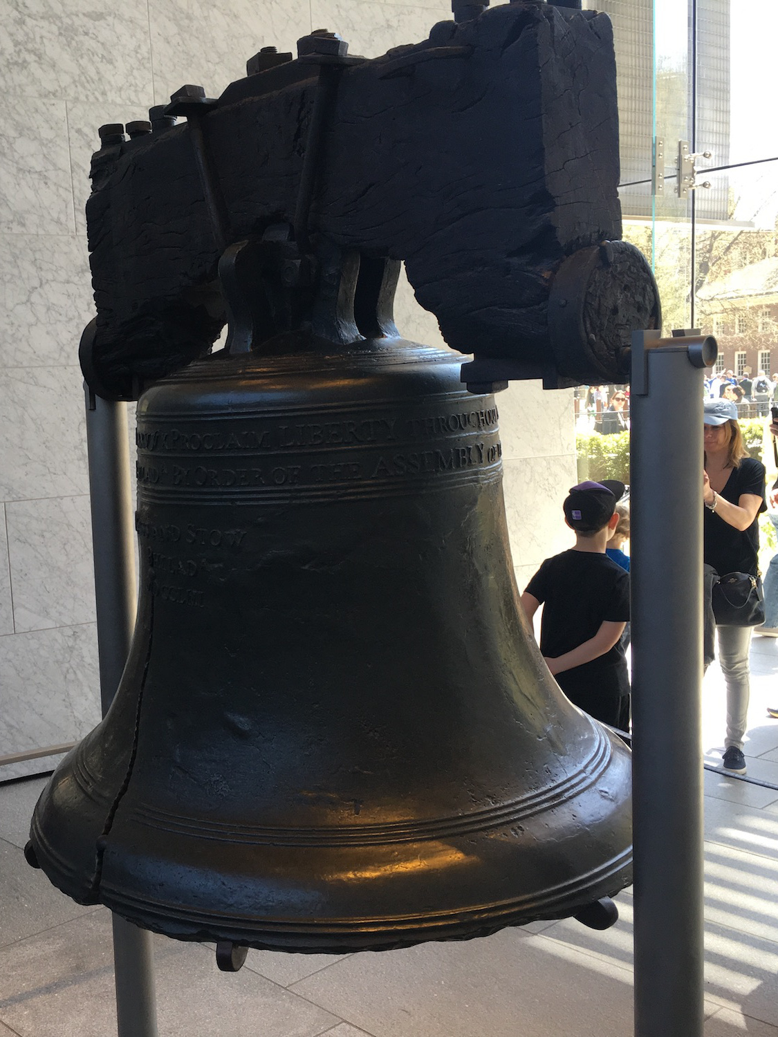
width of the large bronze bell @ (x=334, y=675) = 1.2 m
